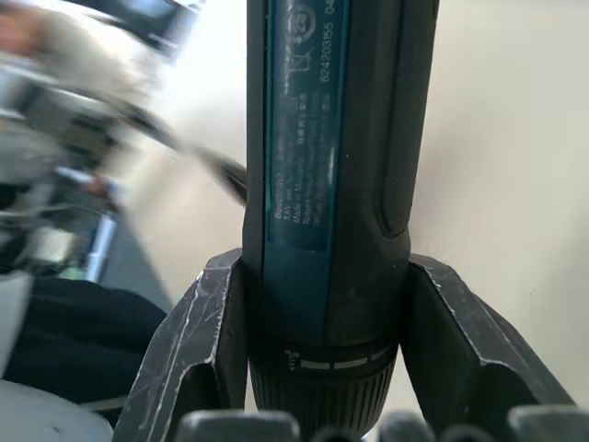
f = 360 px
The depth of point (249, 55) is 6.4 cm.
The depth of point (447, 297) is 6.6 cm.
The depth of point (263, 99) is 6.4 cm.
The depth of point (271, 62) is 6.2 cm.
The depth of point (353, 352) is 7.3 cm.
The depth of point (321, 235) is 6.5 cm.
